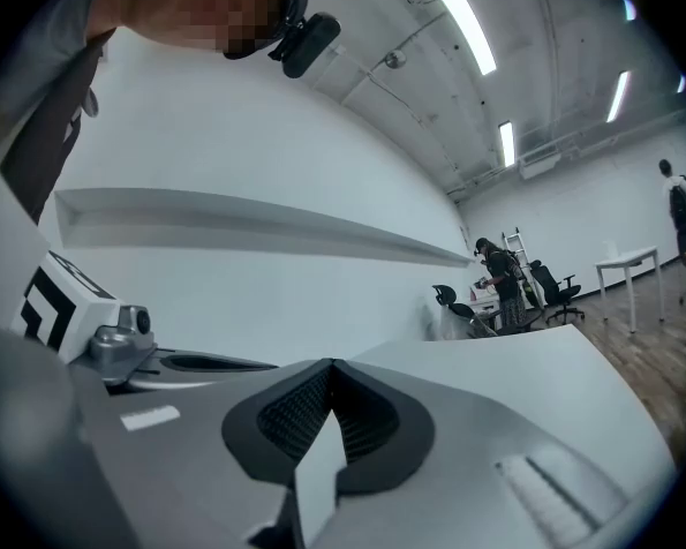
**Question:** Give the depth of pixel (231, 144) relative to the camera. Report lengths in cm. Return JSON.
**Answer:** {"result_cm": 59}

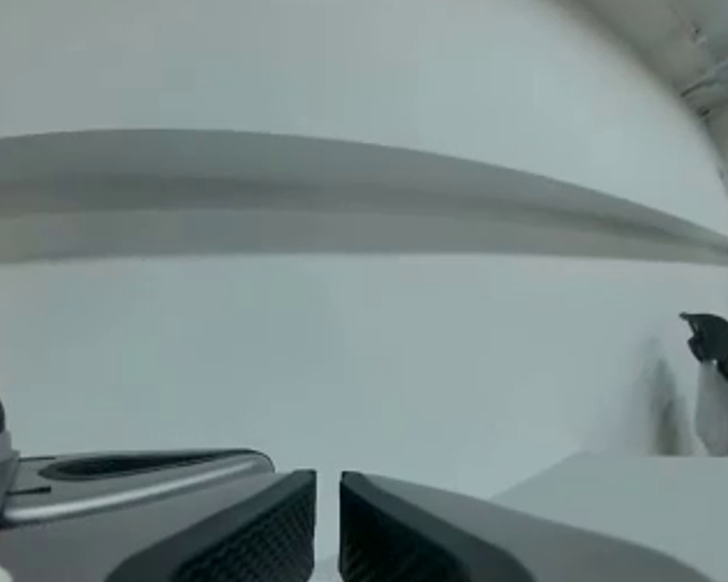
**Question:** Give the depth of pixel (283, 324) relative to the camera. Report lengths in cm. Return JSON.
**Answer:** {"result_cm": 63}

